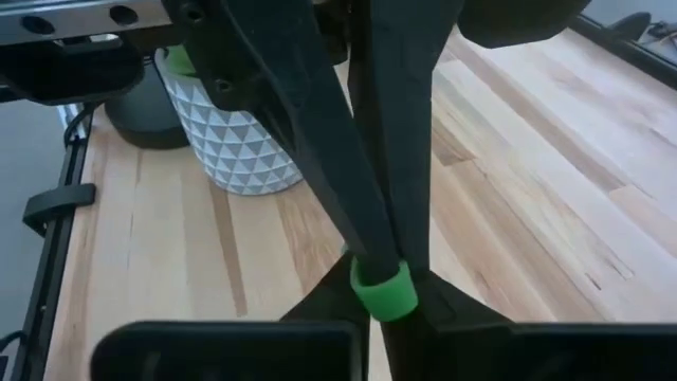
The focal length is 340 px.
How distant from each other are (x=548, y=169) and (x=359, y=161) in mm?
367

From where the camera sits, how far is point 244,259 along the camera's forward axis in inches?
11.63

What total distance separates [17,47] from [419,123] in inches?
4.30

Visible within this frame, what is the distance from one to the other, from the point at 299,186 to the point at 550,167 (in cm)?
26.6

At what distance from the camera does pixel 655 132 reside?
1.306ft

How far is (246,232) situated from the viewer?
1.029 ft

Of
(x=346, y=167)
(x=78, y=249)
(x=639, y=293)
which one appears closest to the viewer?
(x=346, y=167)

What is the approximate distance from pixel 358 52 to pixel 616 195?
0.38m

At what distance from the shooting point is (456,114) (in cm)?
42.1

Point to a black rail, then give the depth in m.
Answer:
(48, 269), 0.292 m

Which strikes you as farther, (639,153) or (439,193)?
(639,153)

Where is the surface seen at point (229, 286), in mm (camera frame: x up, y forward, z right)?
(-77, 280, -91)

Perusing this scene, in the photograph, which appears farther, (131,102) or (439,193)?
(131,102)

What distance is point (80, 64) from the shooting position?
10.6 centimetres

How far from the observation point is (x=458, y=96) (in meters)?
0.45

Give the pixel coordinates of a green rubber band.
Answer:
(382, 290)

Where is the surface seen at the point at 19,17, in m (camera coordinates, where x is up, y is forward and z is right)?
(0.042, 0.083, -0.078)

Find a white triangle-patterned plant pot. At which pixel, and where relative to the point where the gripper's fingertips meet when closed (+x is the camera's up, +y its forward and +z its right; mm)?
(229, 143), offset (59, 177, -103)

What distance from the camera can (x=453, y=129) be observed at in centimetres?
40.4

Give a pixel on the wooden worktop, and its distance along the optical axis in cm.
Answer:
[529,191], 34.3 cm

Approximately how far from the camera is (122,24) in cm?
8.8
